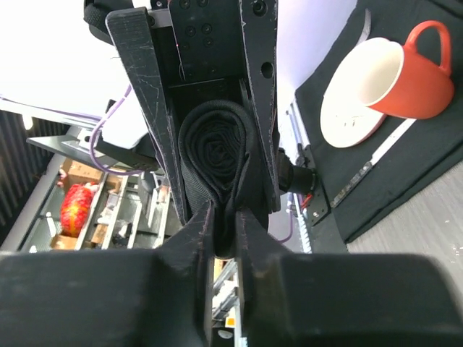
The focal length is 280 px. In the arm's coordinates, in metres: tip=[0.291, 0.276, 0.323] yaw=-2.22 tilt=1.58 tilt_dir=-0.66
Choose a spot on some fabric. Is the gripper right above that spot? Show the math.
Fabric: at (222, 159)
Going straight down, the gripper lands at: (227, 207)
Error right in the image ≈ 0.017 m
Error up in the image ≈ 0.017 m
Image right, in the arm's axes = (cos(yaw), sin(yaw)) = (cos(-2.22), sin(-2.22)) = (-0.605, -0.797)
Image up, in the arm's axes = (-sin(yaw), cos(yaw)) = (0.797, -0.605)
Move = error right × image right + error up × image up = 0.017 × (-0.605, -0.797) + 0.017 × (0.797, -0.605) = (0.003, -0.024) m
New position = tip + move = (0.291, 0.276) + (0.003, -0.024) = (0.294, 0.252) m
Length of the move = √(0.003² + (-0.024)²) = 0.024 m
Lined up (within 0.02 m)? 0.024 ≥ 0.02, so no
